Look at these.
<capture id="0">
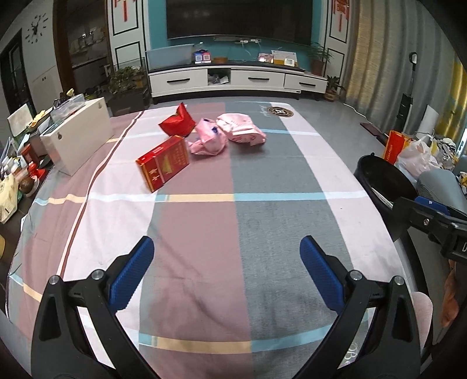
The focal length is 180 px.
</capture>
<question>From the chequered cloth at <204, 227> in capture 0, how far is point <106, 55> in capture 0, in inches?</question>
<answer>162 in</answer>
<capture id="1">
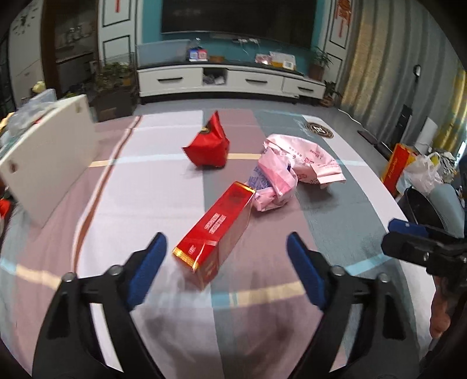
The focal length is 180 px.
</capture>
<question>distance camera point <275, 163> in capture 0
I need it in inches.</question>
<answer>13 in</answer>
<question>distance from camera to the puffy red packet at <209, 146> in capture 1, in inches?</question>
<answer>9 in</answer>
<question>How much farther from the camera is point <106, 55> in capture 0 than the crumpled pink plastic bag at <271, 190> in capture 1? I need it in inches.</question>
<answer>81 in</answer>
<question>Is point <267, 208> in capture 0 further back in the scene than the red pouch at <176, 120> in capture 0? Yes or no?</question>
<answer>no</answer>
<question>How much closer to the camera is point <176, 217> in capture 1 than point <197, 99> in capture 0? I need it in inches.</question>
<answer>60 in</answer>
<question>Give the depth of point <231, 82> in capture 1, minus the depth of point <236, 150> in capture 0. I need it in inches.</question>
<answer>46 in</answer>
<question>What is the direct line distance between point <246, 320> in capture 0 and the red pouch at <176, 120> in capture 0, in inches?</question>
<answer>15 in</answer>
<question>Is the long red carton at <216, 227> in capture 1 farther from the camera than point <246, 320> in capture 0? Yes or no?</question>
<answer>no</answer>
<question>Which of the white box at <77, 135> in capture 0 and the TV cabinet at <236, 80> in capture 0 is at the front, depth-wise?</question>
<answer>the white box</answer>
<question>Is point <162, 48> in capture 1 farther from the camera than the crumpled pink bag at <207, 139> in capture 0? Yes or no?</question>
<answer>yes</answer>
